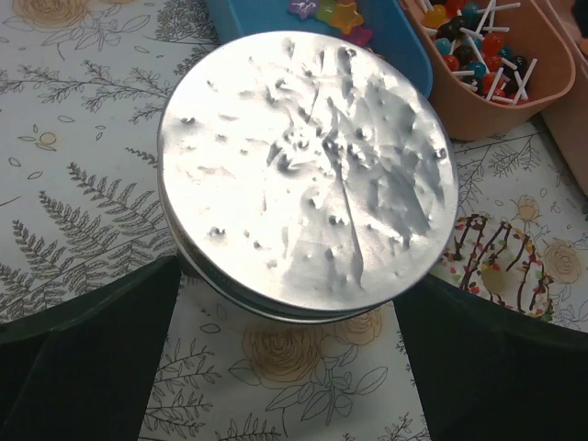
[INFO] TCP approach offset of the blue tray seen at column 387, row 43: 15.0 cm
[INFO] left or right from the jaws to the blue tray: right
